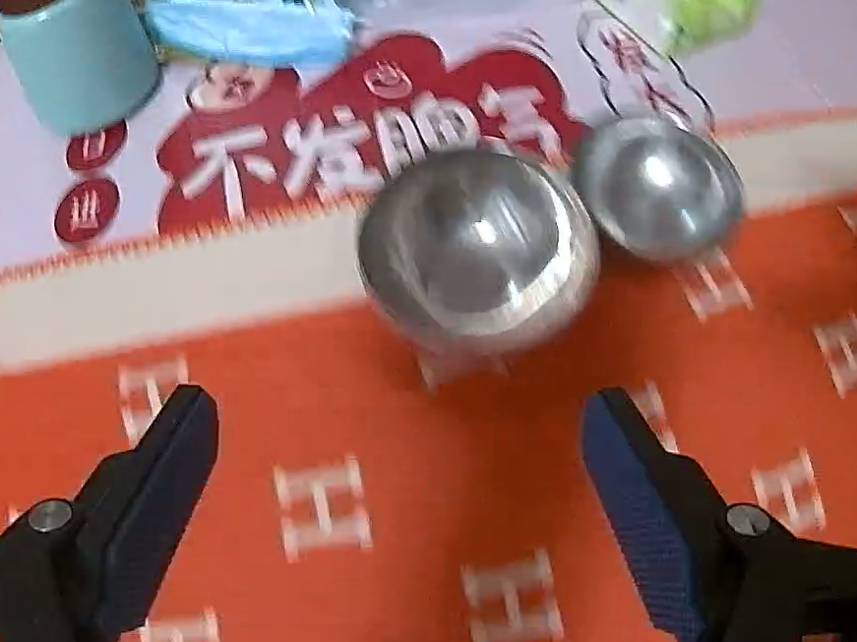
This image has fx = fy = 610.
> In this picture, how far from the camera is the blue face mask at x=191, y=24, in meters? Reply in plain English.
The blue face mask at x=191, y=24 is at a depth of 0.447 m.
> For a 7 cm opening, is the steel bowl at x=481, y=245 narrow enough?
No.
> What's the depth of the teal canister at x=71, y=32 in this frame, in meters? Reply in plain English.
The teal canister at x=71, y=32 is at a depth of 0.365 m.
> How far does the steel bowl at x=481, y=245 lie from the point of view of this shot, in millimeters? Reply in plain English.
The estimated depth of the steel bowl at x=481, y=245 from the camera is 325 mm.
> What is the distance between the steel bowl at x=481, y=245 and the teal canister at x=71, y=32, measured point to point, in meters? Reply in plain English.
The distance of the steel bowl at x=481, y=245 from the teal canister at x=71, y=32 is about 0.314 m.
